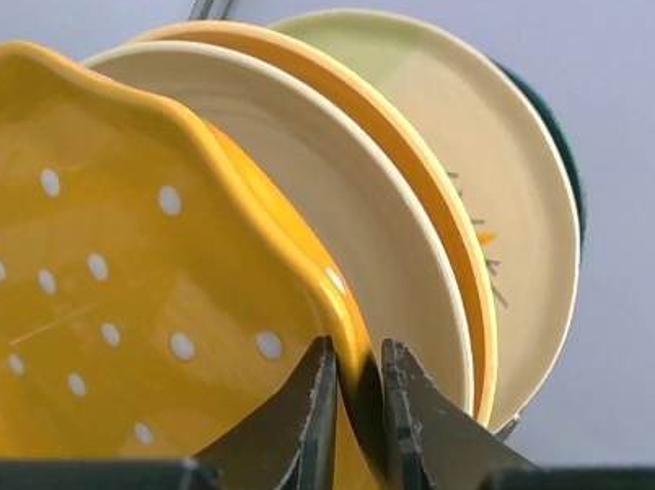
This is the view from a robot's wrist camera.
Input: Between the spot at 352,254 and the spot at 416,83, what's closest to the camera?
Output: The spot at 352,254, it seems.
Input: Say the depth of the spot at 167,59.
Output: Roughly 19.7 cm from the viewpoint.
Input: The spot at 65,243 — depth?
Output: The spot at 65,243 sits about 19.7 cm away.
Input: The spot at 261,468 and the spot at 235,98: which one is nearer to the camera?
Output: Pretty sure it's the spot at 261,468.
Input: Please compute the straight-line distance between the spot at 261,468 and the spot at 65,243.
Output: Around 14.5 cm, point to point.
Input: Is the spot at 160,376 less than 41 cm out from the lens? True or false?
Output: True.
Input: Length of the straight line joining the spot at 160,376 and the spot at 352,254?
Output: Straight line: 6.5 cm.
